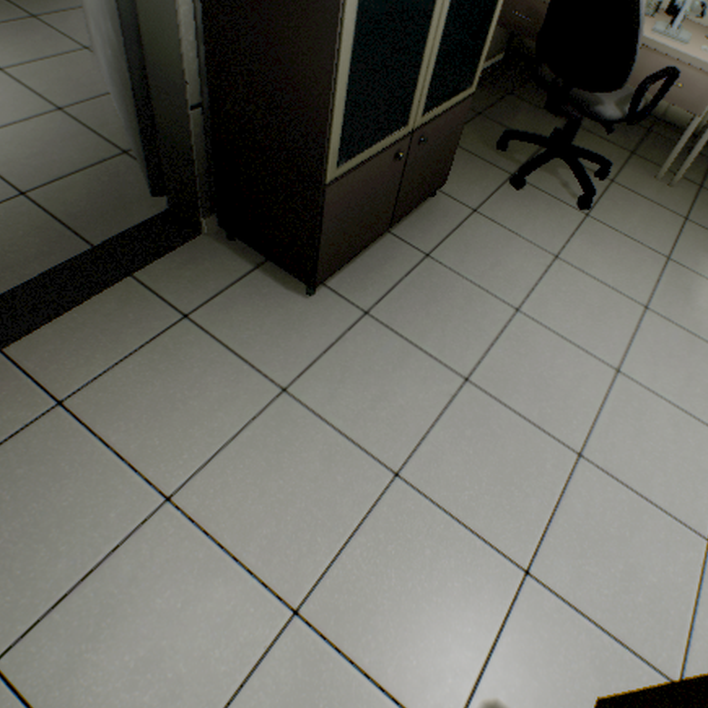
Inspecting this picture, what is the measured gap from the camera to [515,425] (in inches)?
77.4

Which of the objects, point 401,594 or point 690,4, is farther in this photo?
point 690,4

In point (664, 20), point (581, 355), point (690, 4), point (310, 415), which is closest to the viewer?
point (310, 415)

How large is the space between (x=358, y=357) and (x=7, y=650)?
1268 mm

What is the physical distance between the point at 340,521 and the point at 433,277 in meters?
1.18

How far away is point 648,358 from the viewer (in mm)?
2248

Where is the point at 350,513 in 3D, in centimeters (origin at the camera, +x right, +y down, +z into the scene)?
(0, 49, 171)

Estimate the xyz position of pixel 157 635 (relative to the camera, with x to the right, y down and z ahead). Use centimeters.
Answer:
(-49, 71, 148)

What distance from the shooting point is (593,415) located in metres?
2.03

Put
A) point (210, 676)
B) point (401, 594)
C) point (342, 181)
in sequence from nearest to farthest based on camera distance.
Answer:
1. point (210, 676)
2. point (401, 594)
3. point (342, 181)

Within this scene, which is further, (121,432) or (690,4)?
(690,4)

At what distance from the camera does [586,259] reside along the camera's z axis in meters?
2.60

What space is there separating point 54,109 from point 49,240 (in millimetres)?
1003

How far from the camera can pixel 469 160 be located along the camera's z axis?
118 inches

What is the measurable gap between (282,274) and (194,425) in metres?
0.76

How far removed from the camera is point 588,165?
3.18 meters

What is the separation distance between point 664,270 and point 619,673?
1.97 meters

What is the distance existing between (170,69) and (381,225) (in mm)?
1008

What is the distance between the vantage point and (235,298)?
7.07ft

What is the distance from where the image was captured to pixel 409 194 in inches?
92.3

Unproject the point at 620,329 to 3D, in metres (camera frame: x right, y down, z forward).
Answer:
(1.26, -0.12, 2.34)

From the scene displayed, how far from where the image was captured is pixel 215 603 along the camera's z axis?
5.03ft

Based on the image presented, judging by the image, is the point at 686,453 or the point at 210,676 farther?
the point at 686,453
